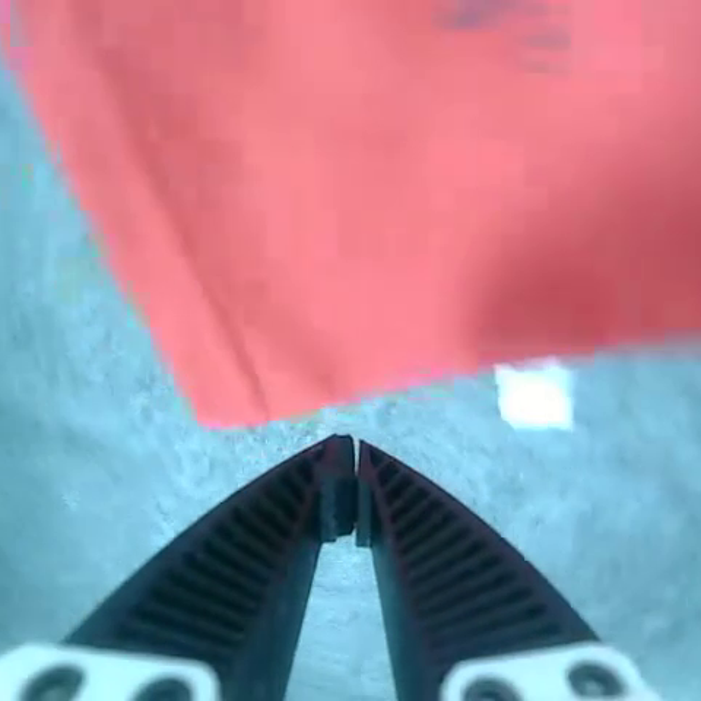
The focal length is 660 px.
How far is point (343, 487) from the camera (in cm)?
12.1
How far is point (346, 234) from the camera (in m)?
0.17
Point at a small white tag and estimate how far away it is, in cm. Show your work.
Position in the image: (533, 396)
Edge pixels: (497, 395), (573, 395)
Size in the image = 573 − 497 = 76 px
Physical size ≈ 2.2 cm
Depth = focal length × physical size / size in the image = 660 × 2.2 / 76 = 19.1 cm
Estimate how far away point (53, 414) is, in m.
0.20
